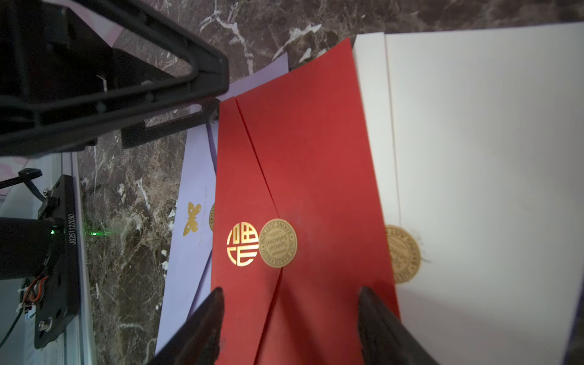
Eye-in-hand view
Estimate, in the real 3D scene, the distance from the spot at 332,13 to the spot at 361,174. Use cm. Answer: Roughly 11.5 cm.
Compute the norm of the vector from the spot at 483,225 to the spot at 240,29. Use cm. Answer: Roughly 22.6 cm.
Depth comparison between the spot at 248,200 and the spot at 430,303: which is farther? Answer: The spot at 248,200.
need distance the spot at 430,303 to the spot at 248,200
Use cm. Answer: Roughly 10.7 cm.
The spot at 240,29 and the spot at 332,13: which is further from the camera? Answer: The spot at 240,29.
